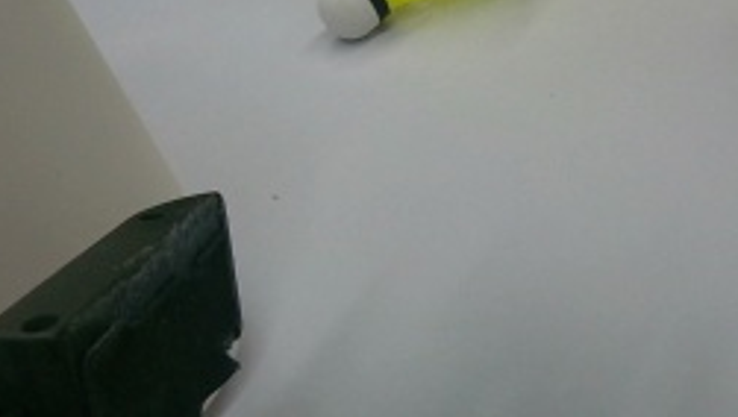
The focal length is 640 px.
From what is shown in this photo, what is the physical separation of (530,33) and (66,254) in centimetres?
18.6

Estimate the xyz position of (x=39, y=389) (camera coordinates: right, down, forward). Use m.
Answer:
(-0.033, 0.018, 0.069)

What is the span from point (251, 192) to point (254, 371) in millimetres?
72

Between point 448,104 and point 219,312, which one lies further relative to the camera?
point 448,104

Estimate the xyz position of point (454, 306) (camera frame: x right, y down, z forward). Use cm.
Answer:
(2.3, 2.6, 16.5)

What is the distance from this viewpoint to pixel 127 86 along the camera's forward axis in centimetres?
29.7

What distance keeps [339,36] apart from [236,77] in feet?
0.150

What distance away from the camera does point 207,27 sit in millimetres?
321

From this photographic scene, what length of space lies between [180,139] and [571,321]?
0.550 feet

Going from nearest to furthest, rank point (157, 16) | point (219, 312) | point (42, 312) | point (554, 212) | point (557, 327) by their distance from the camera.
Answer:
point (42, 312), point (219, 312), point (557, 327), point (554, 212), point (157, 16)

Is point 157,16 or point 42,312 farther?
point 157,16

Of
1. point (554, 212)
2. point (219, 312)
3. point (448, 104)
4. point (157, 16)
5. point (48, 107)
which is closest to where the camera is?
point (219, 312)

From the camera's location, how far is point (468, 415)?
0.465 ft

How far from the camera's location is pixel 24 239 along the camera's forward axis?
0.124 m

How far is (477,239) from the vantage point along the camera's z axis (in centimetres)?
18.0

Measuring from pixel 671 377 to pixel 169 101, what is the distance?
0.223m

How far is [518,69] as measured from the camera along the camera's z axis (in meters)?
0.234

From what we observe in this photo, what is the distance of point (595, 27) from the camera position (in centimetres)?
24.2

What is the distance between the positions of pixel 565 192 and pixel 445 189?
0.037 m

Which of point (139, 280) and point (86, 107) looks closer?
point (139, 280)

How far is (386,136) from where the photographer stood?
0.226 meters

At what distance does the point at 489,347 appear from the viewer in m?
0.153

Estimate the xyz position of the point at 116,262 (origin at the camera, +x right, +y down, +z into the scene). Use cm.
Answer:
(-3.0, 0.7, 8.1)
